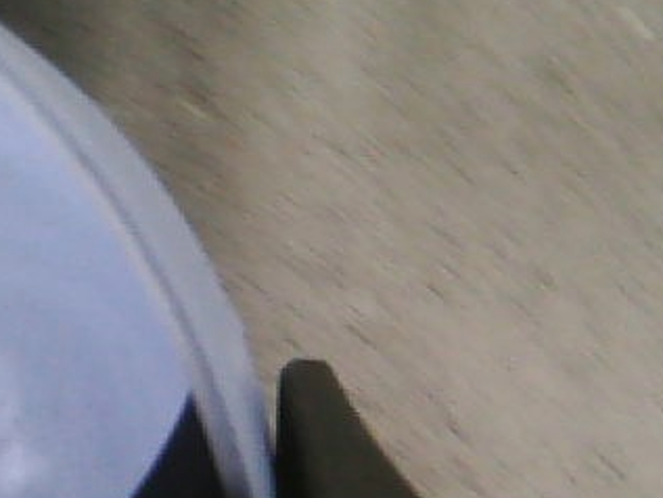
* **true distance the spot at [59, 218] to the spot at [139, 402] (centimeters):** 2.7
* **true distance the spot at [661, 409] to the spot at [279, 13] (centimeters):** 16.6
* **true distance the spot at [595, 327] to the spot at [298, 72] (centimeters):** 11.9
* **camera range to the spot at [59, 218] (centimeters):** 13.4
